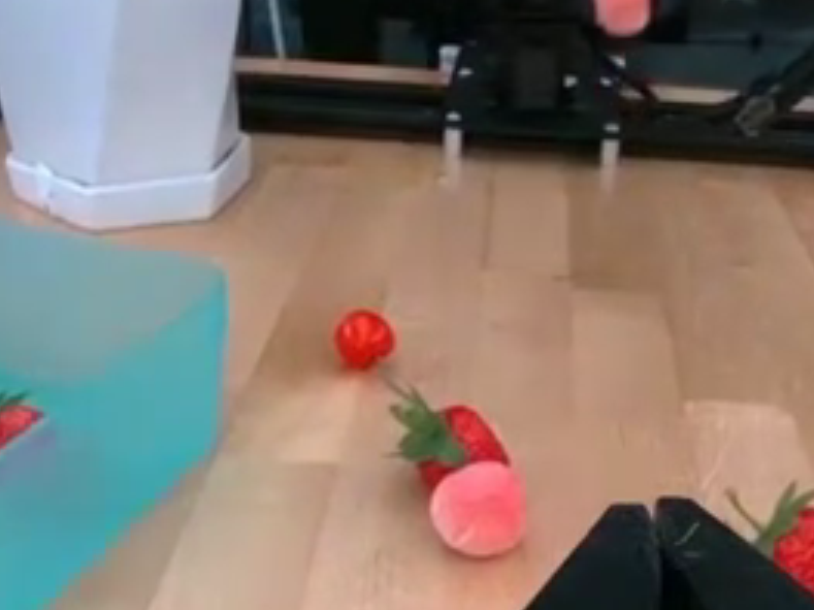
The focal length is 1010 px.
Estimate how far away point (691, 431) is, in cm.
42.8
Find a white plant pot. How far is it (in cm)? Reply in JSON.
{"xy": [106, 26], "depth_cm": 48.5}
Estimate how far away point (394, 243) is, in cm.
56.4
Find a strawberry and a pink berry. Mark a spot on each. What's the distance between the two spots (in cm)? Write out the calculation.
Strawberry: pixel (450, 441), depth ≈ 37.0 cm
Pink berry: pixel (478, 496), depth ≈ 34.4 cm
Offset in the image plane ≈ 2.1 cm
Depth offset = 37.0 − 34.4 = 2.6 cm
Total distance = √(offset in the image plane² + depth offset²) = √(2.1² + 2.6²) = 3.3 cm
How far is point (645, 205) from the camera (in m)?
0.639
